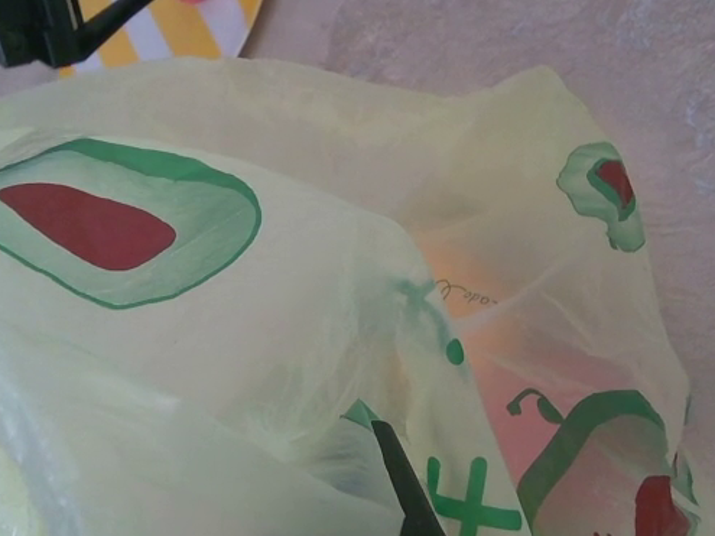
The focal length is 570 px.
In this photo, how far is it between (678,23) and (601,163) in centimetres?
6.2

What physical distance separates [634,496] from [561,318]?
0.068 meters

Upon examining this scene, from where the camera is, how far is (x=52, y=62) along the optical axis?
0.288 m

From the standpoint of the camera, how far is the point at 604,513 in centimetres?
20.0

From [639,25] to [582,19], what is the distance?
0.078 feet

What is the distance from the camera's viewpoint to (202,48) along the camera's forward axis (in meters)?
0.377

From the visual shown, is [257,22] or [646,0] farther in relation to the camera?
[257,22]

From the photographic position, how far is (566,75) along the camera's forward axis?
0.249 m

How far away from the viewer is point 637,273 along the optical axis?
226 millimetres

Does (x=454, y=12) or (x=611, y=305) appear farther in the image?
(x=454, y=12)

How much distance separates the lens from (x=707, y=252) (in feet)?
0.714

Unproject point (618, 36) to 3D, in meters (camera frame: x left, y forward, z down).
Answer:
(-0.111, 0.238, -0.098)

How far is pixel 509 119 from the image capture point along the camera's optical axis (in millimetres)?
254

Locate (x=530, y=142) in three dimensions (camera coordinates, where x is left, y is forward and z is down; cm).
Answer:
(-7.6, 24.9, -5.5)

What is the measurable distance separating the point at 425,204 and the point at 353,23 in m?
0.130

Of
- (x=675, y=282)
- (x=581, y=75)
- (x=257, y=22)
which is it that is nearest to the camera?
(x=675, y=282)

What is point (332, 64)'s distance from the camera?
0.322m
